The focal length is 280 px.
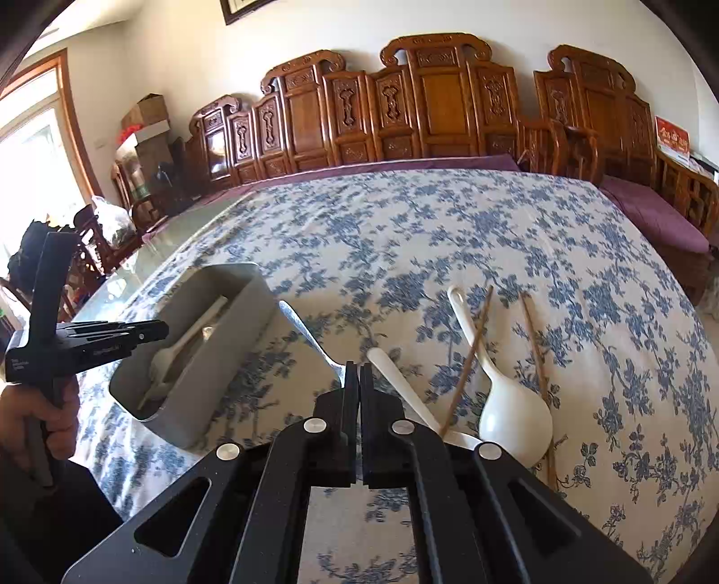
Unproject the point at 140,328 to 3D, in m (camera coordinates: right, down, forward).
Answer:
(-0.204, 0.023, 0.200)

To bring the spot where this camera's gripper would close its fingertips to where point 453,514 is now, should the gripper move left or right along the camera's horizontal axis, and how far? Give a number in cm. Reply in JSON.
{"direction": "right", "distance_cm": 1.9}

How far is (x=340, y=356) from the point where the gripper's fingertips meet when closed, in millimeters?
116

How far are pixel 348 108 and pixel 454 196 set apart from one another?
1028mm

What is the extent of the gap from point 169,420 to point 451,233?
39.3cm

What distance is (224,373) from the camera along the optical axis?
23.2cm

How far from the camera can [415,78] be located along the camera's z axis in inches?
36.95

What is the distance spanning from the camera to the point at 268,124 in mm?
1285

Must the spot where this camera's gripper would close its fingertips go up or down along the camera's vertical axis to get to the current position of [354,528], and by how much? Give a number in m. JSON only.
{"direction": "down", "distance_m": 0.106}

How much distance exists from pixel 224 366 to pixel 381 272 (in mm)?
203

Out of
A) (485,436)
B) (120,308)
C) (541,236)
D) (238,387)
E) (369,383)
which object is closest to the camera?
(369,383)

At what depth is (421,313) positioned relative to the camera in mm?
263

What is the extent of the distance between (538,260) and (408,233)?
0.608 feet

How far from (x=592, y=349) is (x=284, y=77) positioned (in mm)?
1680

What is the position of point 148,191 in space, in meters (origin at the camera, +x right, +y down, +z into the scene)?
(-1.458, -0.781, 1.402)

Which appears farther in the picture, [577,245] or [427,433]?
[577,245]

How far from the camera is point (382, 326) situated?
261 mm

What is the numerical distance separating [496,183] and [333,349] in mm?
490

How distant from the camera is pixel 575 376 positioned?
0.560ft

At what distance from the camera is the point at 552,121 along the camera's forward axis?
1.592 ft

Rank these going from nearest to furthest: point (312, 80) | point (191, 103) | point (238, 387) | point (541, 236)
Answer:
point (238, 387) < point (541, 236) < point (312, 80) < point (191, 103)

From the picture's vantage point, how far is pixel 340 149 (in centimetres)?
124.2

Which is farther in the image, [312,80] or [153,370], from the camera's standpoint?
[312,80]

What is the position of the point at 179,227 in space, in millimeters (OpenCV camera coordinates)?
(-592, -253, 757)

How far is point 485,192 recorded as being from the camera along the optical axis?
0.459 m

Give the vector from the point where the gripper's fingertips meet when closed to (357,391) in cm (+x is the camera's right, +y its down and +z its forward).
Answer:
(-0.1, -0.2, -2.5)

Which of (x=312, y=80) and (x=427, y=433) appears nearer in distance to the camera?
(x=427, y=433)
